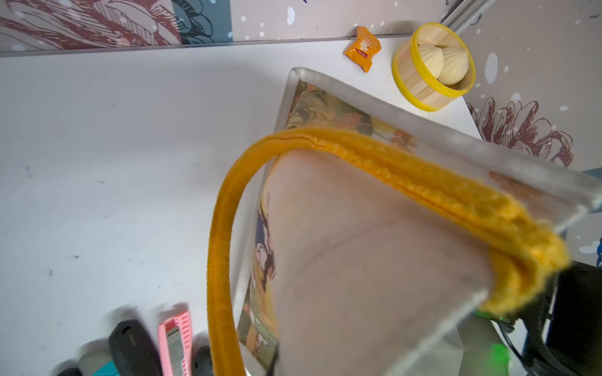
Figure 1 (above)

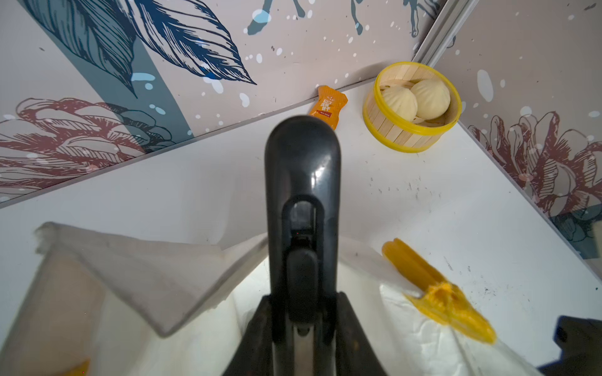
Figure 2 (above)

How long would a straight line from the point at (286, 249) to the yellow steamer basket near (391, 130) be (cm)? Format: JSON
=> {"answer_cm": 37.3}
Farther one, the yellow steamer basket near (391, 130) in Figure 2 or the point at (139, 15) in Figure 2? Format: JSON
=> {"answer": "yellow steamer basket near (391, 130) in Figure 2"}
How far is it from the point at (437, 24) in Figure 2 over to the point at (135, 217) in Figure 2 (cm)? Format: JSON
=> {"answer_cm": 68.3}
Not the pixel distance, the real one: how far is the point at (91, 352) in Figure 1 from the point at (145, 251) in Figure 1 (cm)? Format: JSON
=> {"answer_cm": 10.5}
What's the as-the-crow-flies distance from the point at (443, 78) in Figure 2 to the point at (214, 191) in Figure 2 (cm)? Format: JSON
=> {"answer_cm": 46.9}
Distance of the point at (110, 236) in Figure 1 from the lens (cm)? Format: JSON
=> {"answer_cm": 25.9}
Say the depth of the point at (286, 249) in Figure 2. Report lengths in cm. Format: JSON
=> {"answer_cm": 7.7}
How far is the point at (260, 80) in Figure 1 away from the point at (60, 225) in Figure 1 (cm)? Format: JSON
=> {"answer_cm": 32.9}
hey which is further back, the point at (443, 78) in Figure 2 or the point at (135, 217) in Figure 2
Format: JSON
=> {"answer": "point at (443, 78) in Figure 2"}
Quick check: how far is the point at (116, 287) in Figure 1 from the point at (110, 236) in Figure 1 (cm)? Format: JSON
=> {"answer_cm": 5.8}
